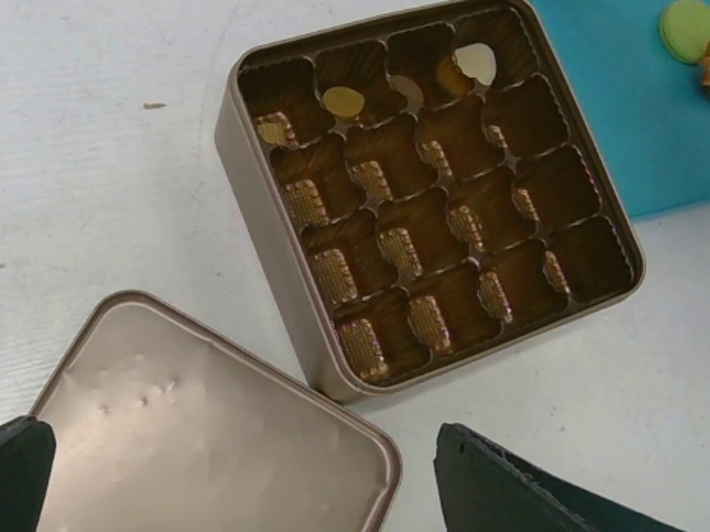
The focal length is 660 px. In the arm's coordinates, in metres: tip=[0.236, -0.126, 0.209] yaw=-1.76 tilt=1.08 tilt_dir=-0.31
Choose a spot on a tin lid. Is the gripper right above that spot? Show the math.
Tin lid: pixel (219, 493)
Where the gripper would land: (175, 462)
Gap right in the image ≈ 0.023 m
Gap up in the image ≈ -0.015 m
Image right, in the arm's axes = (cos(yaw), sin(yaw)) = (cos(-1.76), sin(-1.76)) = (-0.188, -0.982)
Image up, in the arm's axes = (-sin(yaw), cos(yaw)) = (0.982, -0.188)
Move = gap right · image right + gap up · image up = 0.023 · (-0.188, -0.982) + (-0.015) · (0.982, -0.188) = (-0.019, -0.020) m
Target = tip + move = (0.236, -0.126) + (-0.019, -0.020) = (0.217, -0.146) m
Distance to move = √((-0.019)² + (-0.020)²) = 0.028 m
Lined up (within 0.02 m)? 0.028 ≥ 0.02, so no
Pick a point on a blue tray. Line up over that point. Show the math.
Blue tray: pixel (694, 151)
Where the gripper would land: (175, 462)
Gap right in the image ≈ 0.338 m
Gap up in the image ≈ 0.209 m
Image right, in the arm's axes = (cos(yaw), sin(yaw)) = (cos(-1.76), sin(-1.76)) = (-0.188, -0.982)
Image up, in the arm's axes = (-sin(yaw), cos(yaw)) = (0.982, -0.188)
Move = gap right · image right + gap up · image up = 0.338 · (-0.188, -0.982) + 0.209 · (0.982, -0.188) = (0.142, -0.371) m
Target = tip + move = (0.236, -0.126) + (0.142, -0.371) = (0.378, -0.497) m
Distance to move = √(0.142² + (-0.371)²) = 0.397 m
Already lined up (within 0.02 m)? 0.397 ≥ 0.02, so no
